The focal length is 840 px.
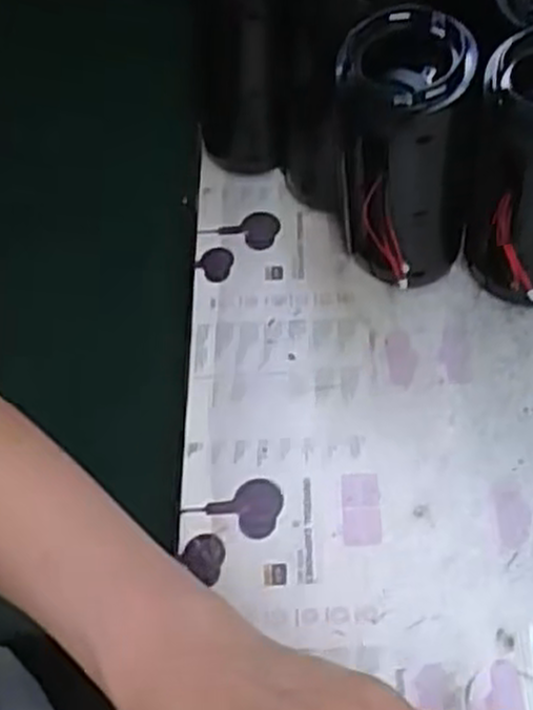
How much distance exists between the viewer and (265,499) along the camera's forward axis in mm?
408

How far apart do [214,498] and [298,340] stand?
10.1cm

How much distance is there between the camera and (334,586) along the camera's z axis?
1.253ft

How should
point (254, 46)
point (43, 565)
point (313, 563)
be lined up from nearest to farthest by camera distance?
point (43, 565)
point (313, 563)
point (254, 46)

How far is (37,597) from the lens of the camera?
34.4 centimetres

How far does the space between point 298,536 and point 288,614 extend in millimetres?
37

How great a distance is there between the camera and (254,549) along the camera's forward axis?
394 millimetres

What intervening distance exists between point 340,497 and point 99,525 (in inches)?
4.53

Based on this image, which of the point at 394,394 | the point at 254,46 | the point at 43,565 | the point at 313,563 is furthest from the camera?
the point at 254,46

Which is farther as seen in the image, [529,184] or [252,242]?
[252,242]

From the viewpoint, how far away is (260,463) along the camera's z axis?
1.373 feet

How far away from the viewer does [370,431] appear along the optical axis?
0.427 meters

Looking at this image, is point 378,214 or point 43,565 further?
point 378,214

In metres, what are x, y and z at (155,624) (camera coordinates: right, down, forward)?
(-0.043, 0.106, 0.332)

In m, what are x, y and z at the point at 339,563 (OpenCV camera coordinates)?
(0.034, 0.097, 0.389)

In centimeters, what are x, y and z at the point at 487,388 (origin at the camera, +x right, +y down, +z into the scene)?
(11.6, 1.7, 43.4)

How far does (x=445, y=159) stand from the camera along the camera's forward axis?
0.378m

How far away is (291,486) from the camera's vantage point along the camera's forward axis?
411 millimetres

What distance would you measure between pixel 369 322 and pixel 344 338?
0.056ft

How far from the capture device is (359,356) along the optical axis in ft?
1.477

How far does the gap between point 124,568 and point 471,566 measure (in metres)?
0.156

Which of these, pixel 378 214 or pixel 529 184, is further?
pixel 378 214

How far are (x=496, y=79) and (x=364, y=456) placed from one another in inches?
7.42
